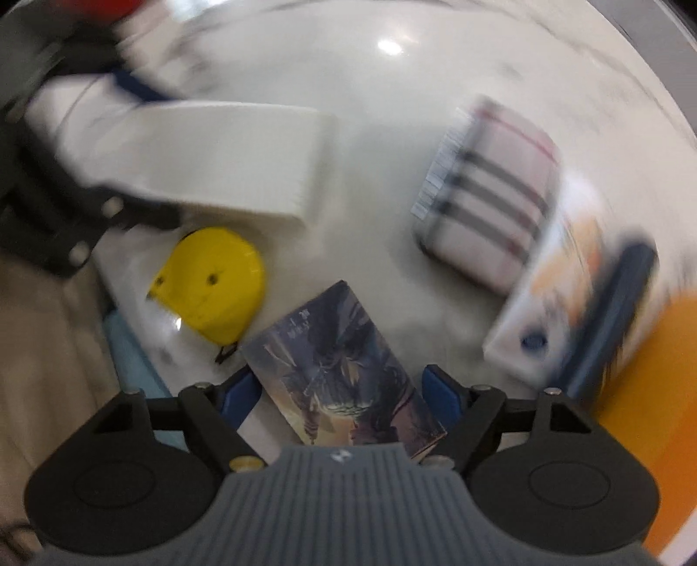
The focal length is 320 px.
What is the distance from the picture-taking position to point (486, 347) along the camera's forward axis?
0.146 metres

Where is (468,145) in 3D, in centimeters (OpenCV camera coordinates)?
(6.4, -7.6, 14.6)

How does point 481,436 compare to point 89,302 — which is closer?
point 481,436

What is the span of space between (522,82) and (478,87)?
0.139 feet

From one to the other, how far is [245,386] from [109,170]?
0.129 meters

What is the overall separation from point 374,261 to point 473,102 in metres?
0.125

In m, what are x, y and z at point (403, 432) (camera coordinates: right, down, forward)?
(0.025, 0.056, 0.123)

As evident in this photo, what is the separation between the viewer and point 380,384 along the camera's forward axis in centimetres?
12.7

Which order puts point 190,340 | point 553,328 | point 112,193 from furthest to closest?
point 190,340 → point 553,328 → point 112,193

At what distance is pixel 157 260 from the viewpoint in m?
0.163

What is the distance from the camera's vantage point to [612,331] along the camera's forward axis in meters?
0.131

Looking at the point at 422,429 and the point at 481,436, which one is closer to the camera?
the point at 481,436

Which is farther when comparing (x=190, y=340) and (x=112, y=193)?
(x=190, y=340)

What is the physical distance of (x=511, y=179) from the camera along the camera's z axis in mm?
144

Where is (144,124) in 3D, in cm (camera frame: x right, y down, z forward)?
(-10.3, -8.8, 13.1)

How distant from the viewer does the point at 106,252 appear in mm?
163

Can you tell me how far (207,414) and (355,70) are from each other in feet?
0.654

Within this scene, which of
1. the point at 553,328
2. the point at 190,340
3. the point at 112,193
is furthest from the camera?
the point at 190,340

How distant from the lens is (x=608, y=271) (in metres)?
0.154

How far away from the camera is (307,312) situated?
0.133 meters

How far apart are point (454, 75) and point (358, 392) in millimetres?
198

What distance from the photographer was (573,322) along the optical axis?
0.142 m

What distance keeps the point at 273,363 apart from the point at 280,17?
0.774 ft
